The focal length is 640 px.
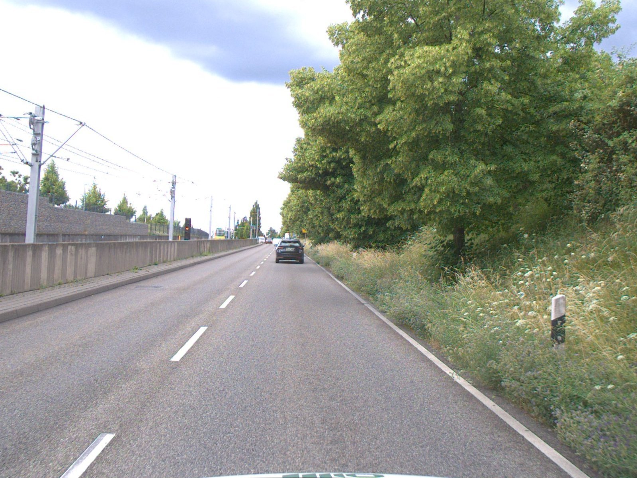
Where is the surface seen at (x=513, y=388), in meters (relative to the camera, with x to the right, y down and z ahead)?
(1.91, 1.39, 6.37)

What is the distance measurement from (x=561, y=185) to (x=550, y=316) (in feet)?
30.3

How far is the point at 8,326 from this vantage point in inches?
411

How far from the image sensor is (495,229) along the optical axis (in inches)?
815

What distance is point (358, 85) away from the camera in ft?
53.6

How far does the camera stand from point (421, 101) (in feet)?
45.0

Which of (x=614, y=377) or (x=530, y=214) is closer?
(x=614, y=377)

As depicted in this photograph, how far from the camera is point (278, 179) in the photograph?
3022 cm

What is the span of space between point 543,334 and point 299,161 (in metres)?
28.5

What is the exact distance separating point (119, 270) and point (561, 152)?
1473cm

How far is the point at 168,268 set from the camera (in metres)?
27.0

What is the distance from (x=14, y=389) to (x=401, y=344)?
215 inches

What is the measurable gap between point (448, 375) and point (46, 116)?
78.7 ft

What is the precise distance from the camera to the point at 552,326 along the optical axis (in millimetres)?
6327

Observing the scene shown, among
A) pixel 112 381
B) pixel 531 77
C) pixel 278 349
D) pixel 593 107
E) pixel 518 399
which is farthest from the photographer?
pixel 531 77

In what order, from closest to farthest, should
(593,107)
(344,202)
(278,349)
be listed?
(278,349) → (593,107) → (344,202)

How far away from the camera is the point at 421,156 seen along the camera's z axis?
15.4 m

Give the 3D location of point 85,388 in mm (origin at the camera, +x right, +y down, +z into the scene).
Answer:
(-2357, 1442, 6440)

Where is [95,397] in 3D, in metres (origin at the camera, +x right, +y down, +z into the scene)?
(-2.15, 1.45, 6.15)

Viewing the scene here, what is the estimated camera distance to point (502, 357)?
6.46 metres

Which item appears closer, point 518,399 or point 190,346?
point 518,399

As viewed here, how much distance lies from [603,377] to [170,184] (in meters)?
54.0

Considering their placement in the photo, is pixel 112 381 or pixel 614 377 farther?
pixel 112 381
